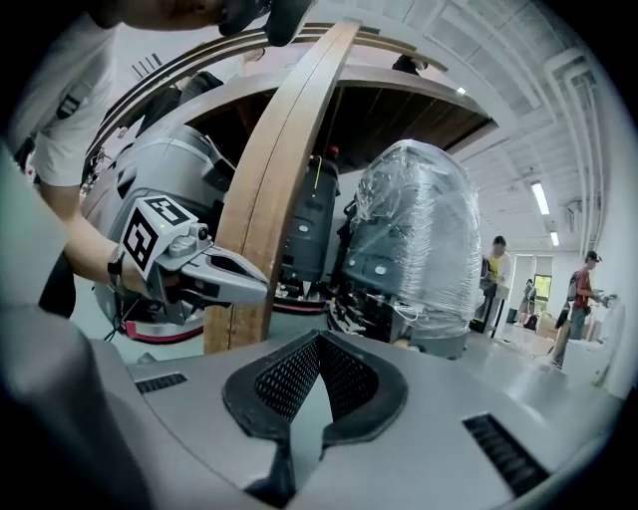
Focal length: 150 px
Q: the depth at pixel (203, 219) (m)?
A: 0.429
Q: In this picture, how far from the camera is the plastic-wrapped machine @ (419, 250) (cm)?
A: 51.0
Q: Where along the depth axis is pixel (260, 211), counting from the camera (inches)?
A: 12.7
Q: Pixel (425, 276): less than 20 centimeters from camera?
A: Nope
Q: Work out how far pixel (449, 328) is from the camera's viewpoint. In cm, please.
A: 51.4
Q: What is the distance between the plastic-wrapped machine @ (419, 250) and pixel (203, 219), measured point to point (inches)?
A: 30.7
